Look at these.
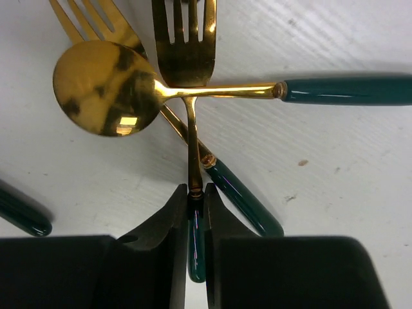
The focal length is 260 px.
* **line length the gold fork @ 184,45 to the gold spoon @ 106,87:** 0.039 m.
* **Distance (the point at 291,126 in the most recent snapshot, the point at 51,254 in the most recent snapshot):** 0.136 m.
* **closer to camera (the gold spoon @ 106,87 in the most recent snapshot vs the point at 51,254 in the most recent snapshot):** The point at 51,254 in the most recent snapshot.
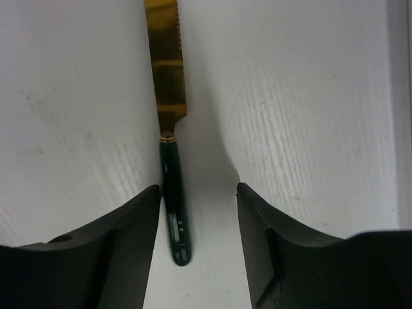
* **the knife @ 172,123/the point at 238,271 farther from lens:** The point at 238,271.
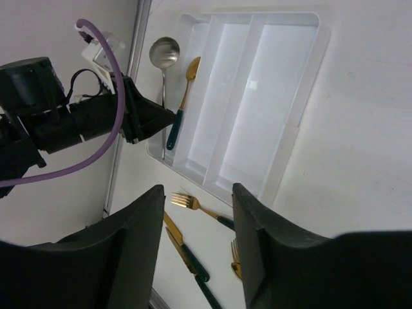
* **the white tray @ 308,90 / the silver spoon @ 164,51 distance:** 0.218 m.
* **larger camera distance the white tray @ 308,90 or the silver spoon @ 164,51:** The silver spoon.
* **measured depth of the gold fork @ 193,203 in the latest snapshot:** 0.466 m.
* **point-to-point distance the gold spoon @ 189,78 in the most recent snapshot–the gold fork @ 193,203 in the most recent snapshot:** 0.226 m.
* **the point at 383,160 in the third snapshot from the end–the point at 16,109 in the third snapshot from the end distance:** 0.216 m.
